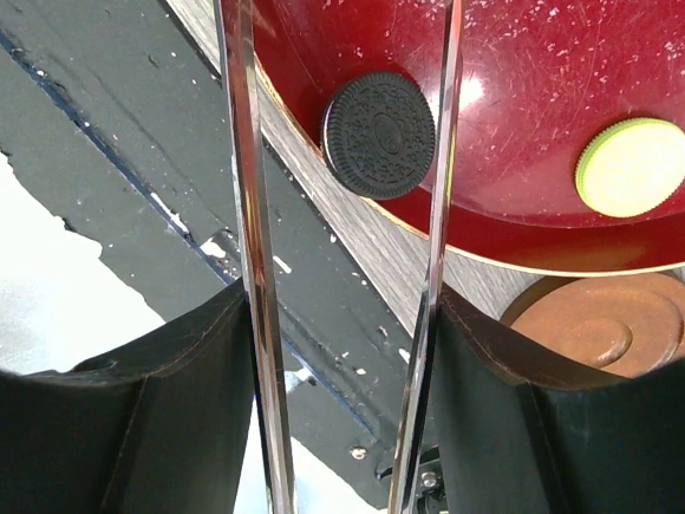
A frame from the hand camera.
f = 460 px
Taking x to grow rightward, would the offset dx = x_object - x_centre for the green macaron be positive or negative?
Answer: positive
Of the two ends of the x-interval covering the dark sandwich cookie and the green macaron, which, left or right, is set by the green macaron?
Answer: right
